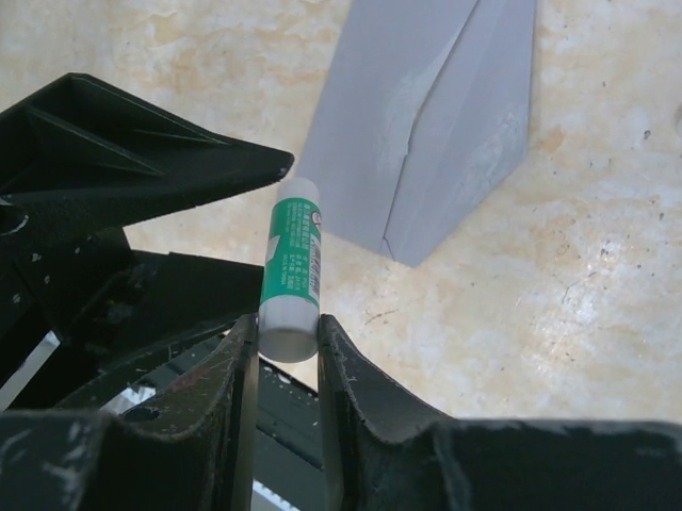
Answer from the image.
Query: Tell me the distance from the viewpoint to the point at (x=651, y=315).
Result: It's roughly 344 millimetres from the lens.
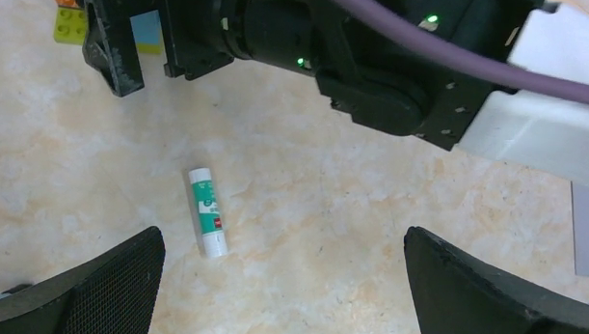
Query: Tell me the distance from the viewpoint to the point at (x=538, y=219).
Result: It's roughly 481 millimetres from the lens.
